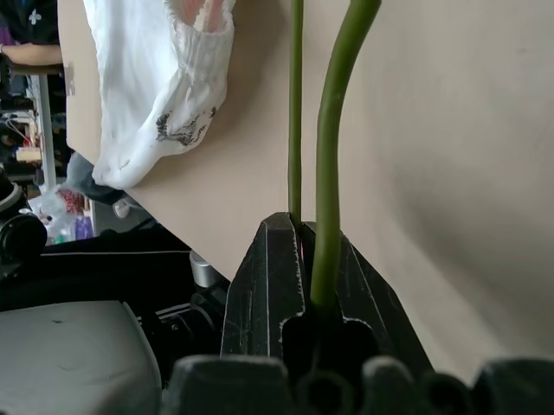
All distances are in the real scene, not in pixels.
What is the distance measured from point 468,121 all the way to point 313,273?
7.0 cm

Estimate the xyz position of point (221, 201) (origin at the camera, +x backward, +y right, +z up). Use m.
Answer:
(-0.203, -0.031, 0.004)

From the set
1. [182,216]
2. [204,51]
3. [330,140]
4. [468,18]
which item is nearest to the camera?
[330,140]

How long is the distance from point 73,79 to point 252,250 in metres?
0.63

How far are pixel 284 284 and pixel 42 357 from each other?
11.55 inches

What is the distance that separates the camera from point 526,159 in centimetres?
8.8

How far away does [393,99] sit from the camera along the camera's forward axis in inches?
4.53

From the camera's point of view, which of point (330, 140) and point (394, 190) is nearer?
point (330, 140)

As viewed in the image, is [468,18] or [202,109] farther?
[202,109]

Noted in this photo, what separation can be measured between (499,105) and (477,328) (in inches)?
2.53

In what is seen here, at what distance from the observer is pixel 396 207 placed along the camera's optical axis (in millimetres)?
118

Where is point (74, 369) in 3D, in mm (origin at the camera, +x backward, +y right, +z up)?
(-264, -156, -127)

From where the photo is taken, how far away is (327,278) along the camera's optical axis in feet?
0.20

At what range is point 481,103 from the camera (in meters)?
0.10

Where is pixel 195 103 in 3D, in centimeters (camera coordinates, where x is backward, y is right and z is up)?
(-17.7, -4.1, 5.4)

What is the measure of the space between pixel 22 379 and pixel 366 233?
0.28 m

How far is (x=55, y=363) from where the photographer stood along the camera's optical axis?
0.27 metres

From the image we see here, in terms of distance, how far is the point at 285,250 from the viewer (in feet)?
0.23

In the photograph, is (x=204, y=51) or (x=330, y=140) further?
(x=204, y=51)

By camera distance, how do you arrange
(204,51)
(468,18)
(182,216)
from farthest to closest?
(182,216)
(204,51)
(468,18)

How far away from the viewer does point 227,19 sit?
0.496ft

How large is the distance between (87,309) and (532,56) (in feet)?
1.22

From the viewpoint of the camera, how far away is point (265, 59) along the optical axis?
0.508ft
